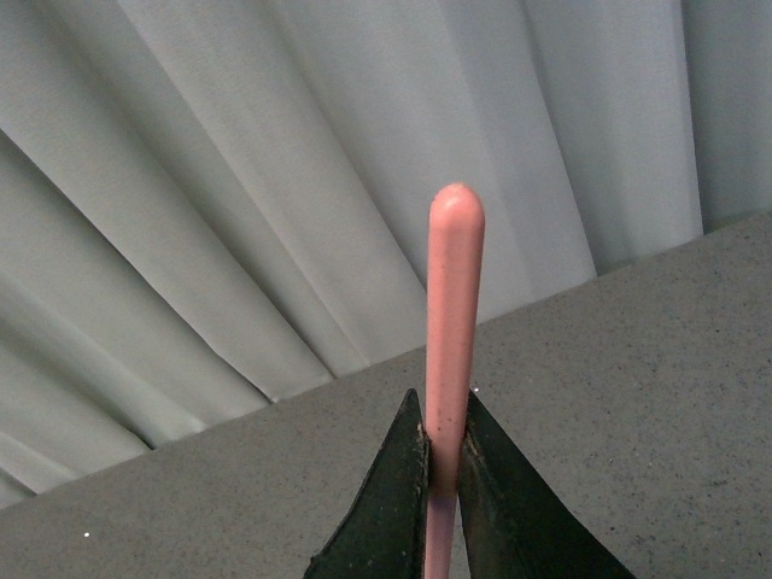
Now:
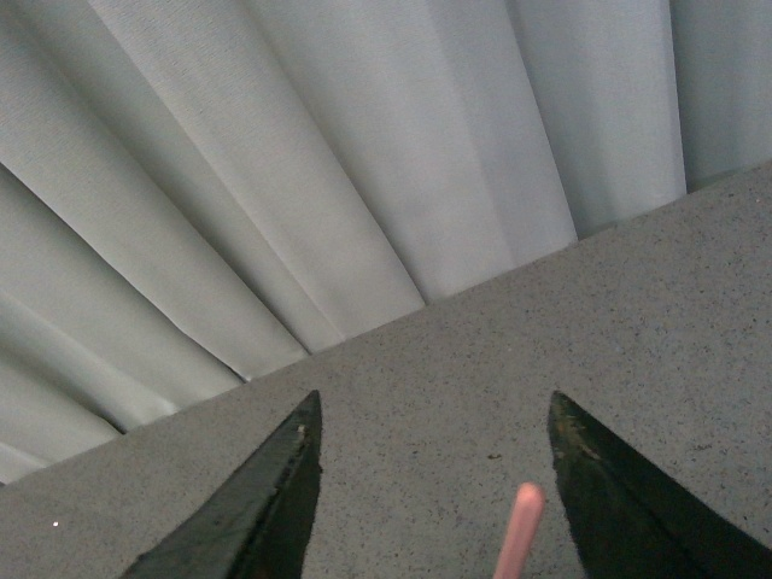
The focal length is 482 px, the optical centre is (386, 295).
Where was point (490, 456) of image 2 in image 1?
hidden
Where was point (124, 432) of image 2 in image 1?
[153, 447]
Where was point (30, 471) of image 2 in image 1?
[62, 481]
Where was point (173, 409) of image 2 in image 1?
[201, 426]
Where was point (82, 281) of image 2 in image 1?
[127, 304]
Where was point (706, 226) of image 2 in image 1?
[722, 266]
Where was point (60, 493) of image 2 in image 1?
[91, 505]
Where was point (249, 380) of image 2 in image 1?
[275, 401]
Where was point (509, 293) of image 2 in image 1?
[530, 325]
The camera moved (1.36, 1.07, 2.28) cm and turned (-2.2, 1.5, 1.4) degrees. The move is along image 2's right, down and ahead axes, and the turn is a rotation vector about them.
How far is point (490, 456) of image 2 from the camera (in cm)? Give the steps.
Same point in image 1: hidden, so can't triangulate
Depth by eye ≈ 36.1 cm
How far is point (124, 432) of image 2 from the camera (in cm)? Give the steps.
Same point in image 1: (153, 447)
Lens distortion: small
Without the rotation = (153, 447) rotated by (2.2, -1.5, -1.4) degrees = (144, 434)
Shift in x = 144 - 124 = 20 px
Pixels from centre = 144 - 386 = -242 px
Depth = (focal length * move right - pixels from centre * move ahead) / shift = (482 * 1.36 - (-242) * 2.28) / 20 = (655.52 - (-551.76)) / 20 = 1207.28 / 20 = 60.4 cm
